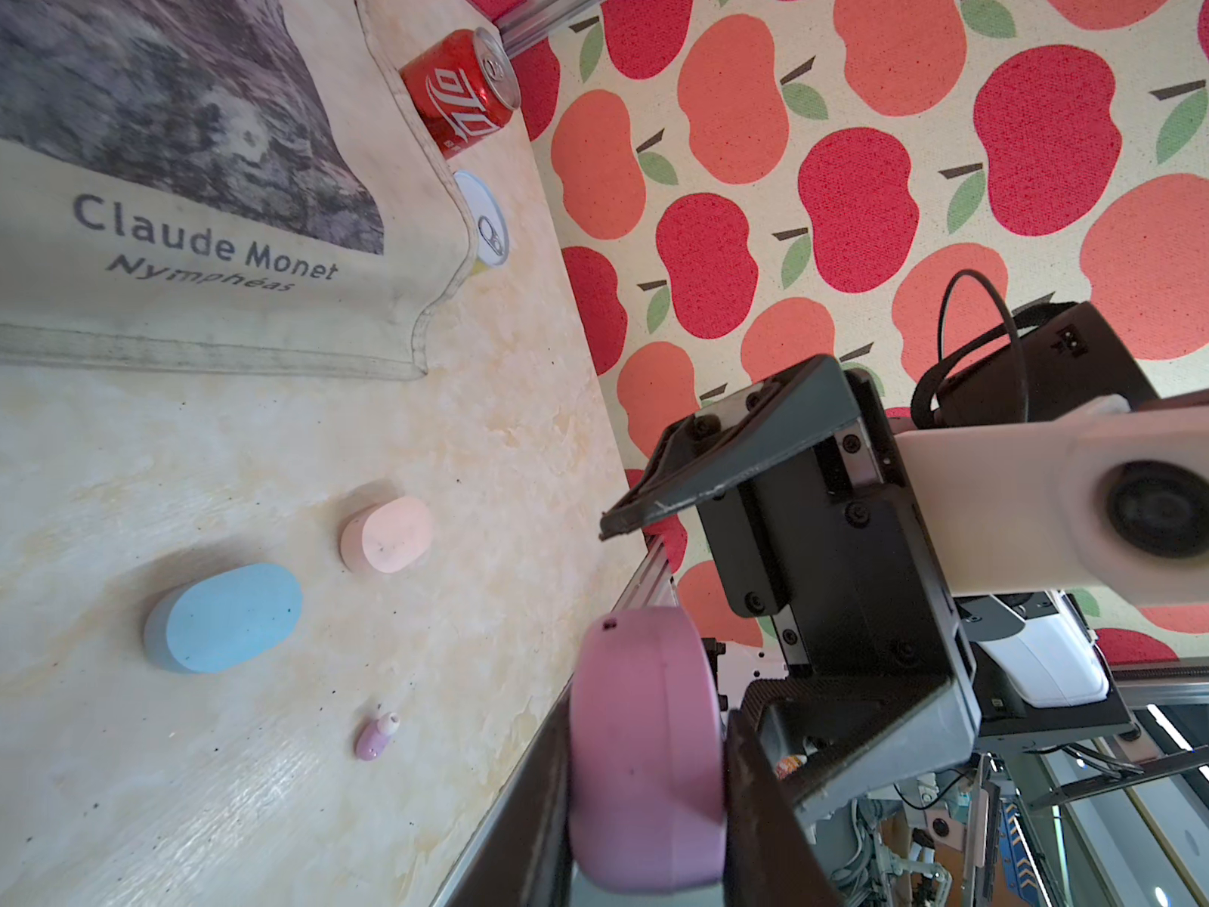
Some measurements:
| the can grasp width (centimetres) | 8.1 |
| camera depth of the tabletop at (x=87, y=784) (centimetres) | 20.2 |
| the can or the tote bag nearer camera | tote bag |
